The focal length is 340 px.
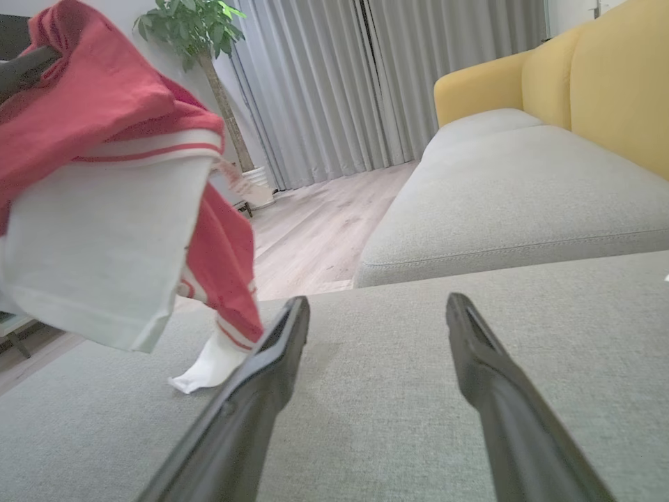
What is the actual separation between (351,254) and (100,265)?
1.41m

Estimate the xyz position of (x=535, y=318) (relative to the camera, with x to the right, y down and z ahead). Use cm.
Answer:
(15.8, 5.3, 25.2)

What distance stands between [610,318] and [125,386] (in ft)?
1.46

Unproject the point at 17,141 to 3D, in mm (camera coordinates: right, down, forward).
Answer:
(-169, -58, 199)

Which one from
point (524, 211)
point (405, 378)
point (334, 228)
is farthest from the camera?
point (334, 228)

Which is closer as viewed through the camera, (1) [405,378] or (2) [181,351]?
(1) [405,378]

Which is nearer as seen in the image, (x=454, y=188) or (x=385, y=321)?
(x=385, y=321)

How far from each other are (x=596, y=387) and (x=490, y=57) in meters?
3.54

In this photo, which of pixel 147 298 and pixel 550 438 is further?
pixel 147 298

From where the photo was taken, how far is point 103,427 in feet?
1.00

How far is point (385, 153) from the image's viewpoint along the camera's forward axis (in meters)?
3.64

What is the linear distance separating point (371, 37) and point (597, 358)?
146.06 inches

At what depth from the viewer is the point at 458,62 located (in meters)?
3.09

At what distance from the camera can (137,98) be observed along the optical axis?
0.670 feet

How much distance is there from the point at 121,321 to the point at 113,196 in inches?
2.83

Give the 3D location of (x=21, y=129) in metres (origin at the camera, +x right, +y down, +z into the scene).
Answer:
(-0.169, -0.066, 0.203)

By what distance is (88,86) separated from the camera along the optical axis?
0.700 feet

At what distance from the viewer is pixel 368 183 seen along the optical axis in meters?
3.07

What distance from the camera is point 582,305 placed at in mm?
250

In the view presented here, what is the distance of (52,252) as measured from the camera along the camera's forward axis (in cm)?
20.4

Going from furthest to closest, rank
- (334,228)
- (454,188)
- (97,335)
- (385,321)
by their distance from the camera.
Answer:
(334,228) > (454,188) > (385,321) > (97,335)

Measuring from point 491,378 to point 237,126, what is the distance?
3.92m

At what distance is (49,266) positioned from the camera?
0.20 meters
